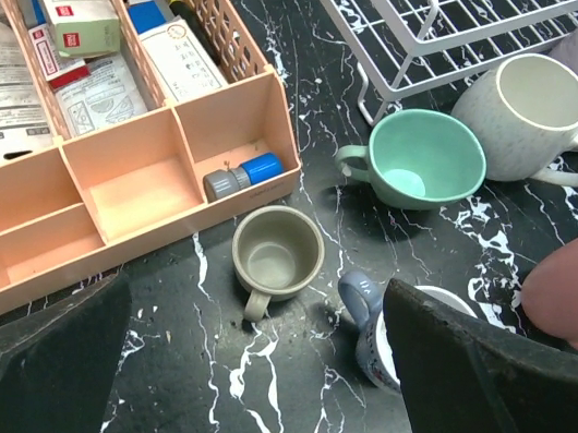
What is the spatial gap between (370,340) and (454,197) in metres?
0.135

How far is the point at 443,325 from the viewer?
0.101 metres

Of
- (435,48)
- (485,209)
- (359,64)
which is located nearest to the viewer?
(435,48)

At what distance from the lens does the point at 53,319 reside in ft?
0.318

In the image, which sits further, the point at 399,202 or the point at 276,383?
the point at 399,202

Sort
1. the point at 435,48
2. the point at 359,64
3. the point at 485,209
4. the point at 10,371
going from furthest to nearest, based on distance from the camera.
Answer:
the point at 359,64
the point at 485,209
the point at 435,48
the point at 10,371

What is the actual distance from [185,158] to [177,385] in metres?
0.170

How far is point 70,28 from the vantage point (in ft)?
1.135

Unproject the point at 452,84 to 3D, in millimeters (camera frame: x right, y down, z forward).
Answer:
(170, -137, 461)

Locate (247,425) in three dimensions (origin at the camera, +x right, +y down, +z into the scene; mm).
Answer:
(-31, 153, 304)

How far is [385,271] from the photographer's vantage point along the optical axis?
368 millimetres

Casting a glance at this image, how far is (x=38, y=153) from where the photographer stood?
0.270 m

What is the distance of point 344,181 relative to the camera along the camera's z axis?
15.63 inches

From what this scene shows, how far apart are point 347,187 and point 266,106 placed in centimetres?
10.4

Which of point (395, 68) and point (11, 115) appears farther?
point (395, 68)

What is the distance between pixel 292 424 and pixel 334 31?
15.42 inches

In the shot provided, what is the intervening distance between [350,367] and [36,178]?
27.0 centimetres

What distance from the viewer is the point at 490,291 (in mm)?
374

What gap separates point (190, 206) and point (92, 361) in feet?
0.758

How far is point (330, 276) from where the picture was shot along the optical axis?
35.9 cm

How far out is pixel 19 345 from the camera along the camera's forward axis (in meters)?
0.081

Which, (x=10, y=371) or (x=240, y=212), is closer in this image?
(x=10, y=371)

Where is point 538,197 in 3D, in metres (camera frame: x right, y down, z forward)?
(0.236, -0.017, 0.419)
